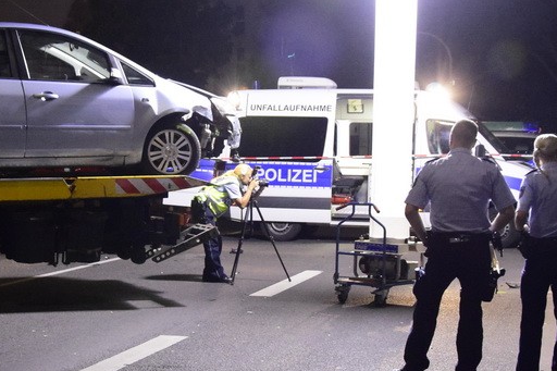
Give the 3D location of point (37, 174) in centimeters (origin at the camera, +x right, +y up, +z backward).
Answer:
(-234, 11, -1083)

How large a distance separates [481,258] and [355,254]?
4331 millimetres

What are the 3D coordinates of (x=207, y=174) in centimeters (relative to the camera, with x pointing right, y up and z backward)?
(-121, 19, -1910)

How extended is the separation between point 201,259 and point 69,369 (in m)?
7.94

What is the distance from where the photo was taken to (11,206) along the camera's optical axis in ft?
35.5

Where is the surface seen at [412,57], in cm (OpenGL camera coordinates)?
(149, 143, -1282)

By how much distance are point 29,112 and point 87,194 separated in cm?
98

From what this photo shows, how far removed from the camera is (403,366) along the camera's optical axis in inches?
319

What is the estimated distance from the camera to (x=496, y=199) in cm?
741

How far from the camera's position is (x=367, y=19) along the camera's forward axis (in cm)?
6081

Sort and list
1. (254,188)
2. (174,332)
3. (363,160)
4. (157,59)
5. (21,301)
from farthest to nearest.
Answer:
1. (157,59)
2. (363,160)
3. (254,188)
4. (21,301)
5. (174,332)

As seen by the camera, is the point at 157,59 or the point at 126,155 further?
the point at 157,59

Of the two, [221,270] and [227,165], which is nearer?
[221,270]

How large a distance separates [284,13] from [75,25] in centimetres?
2011

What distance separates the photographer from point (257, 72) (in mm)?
67543

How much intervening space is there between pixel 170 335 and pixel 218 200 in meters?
3.70

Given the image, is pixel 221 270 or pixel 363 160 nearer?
pixel 221 270

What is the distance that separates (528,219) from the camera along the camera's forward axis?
7536mm

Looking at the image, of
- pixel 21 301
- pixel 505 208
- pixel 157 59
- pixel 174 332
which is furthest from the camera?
pixel 157 59

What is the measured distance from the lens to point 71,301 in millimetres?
11222

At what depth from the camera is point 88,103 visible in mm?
10725

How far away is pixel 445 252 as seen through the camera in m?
7.36

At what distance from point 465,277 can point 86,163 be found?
15.8 feet
